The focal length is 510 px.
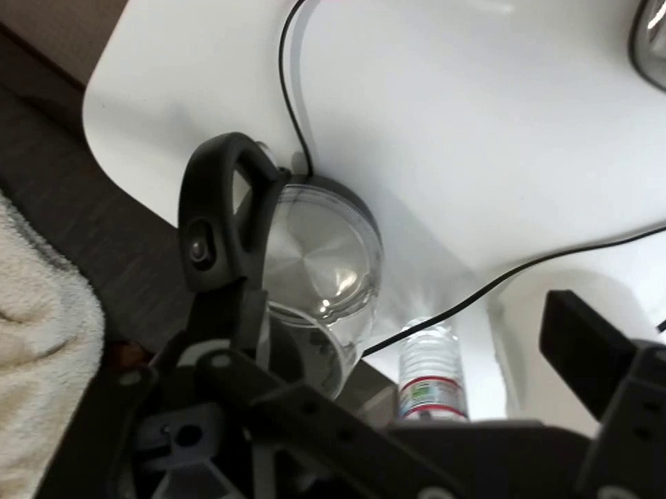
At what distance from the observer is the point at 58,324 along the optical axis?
0.91 meters

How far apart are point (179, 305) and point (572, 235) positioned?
2.466 ft

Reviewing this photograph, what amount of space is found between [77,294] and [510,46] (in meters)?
0.85

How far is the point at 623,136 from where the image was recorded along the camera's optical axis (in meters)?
0.44

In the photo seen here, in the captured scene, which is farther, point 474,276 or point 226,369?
point 474,276

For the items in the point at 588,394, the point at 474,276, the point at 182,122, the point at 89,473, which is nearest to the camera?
the point at 89,473

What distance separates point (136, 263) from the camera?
3.187 feet

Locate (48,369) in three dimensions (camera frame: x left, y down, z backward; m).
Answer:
(0.518, 0.218, -0.906)

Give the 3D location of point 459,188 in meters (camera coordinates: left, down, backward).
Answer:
(-0.119, -0.057, -0.485)

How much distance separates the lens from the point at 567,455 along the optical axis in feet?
0.29

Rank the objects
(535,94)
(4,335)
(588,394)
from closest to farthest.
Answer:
(588,394), (535,94), (4,335)

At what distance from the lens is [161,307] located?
1.00 meters

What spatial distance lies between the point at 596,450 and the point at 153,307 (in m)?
1.00

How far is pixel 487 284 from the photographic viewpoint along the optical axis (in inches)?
21.04

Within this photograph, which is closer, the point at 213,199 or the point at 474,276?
the point at 213,199

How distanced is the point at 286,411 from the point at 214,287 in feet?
0.77

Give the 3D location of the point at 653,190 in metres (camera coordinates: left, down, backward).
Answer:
(-0.283, -0.052, -0.463)

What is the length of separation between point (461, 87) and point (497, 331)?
0.24 meters

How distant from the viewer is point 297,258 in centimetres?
43.5

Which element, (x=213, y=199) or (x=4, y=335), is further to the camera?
(x=4, y=335)

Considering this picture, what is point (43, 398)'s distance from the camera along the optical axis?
2.958 ft

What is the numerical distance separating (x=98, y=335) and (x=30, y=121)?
0.43 m

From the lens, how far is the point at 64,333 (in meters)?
0.93
